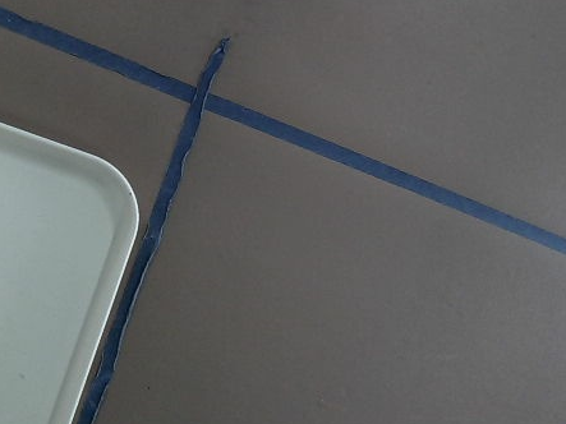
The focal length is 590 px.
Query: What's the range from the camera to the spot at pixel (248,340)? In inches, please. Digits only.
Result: 13.6
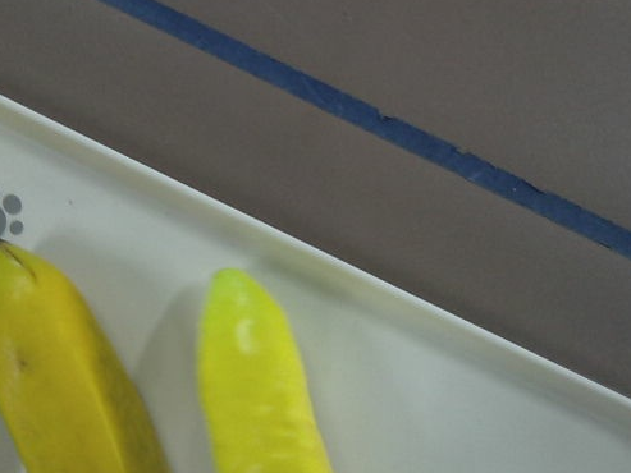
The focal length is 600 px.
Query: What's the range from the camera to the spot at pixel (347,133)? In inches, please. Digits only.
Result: 8.9
